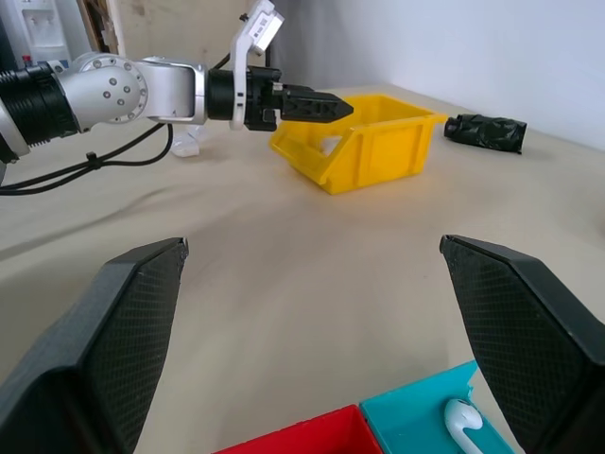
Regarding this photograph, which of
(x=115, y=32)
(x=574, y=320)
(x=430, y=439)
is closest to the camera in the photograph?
(x=574, y=320)

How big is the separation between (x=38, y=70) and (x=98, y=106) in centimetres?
4.8

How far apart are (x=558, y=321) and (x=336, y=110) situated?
0.366m

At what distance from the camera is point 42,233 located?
359 millimetres

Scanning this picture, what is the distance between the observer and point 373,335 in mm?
260

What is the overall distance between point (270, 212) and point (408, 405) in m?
0.255

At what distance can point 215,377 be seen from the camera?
0.759 feet

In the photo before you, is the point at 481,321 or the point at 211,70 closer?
the point at 481,321

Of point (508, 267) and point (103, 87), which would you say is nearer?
point (508, 267)

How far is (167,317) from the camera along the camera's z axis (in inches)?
3.41

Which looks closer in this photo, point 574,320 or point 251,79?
point 574,320

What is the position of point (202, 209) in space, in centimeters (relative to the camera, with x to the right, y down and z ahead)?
(-10.3, -1.9, 40.7)

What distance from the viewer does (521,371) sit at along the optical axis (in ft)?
0.227

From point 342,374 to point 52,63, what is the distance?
0.323 meters

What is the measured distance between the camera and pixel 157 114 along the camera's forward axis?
1.115ft

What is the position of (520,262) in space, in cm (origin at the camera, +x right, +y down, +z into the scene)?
(4.5, 0.7, 7.4)

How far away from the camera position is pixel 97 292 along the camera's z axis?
0.222 ft

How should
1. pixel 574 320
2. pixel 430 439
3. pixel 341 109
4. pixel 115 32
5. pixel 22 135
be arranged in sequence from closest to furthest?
pixel 574 320 → pixel 430 439 → pixel 22 135 → pixel 341 109 → pixel 115 32

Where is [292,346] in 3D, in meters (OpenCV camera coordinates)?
(-0.003, 0.081, 0.253)

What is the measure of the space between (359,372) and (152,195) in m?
0.311

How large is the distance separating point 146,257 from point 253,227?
0.983 ft

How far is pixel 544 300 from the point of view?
0.212ft

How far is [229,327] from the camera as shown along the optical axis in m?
0.265
